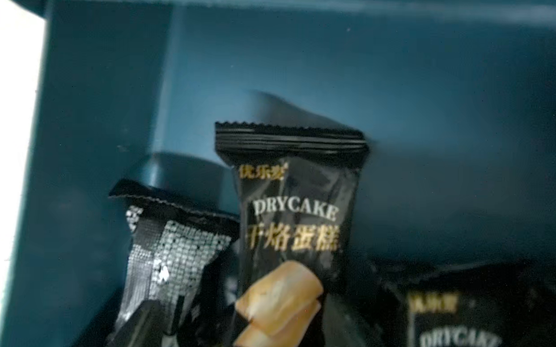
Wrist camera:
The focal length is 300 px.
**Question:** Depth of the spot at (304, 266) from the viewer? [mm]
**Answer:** 115 mm

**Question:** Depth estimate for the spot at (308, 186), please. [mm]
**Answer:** 116 mm

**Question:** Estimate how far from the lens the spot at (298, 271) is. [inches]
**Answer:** 4.5 in

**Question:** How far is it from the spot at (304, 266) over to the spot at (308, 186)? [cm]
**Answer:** 2.7 cm

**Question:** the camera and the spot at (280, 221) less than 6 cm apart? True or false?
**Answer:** false

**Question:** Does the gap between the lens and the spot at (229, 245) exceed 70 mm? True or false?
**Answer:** true

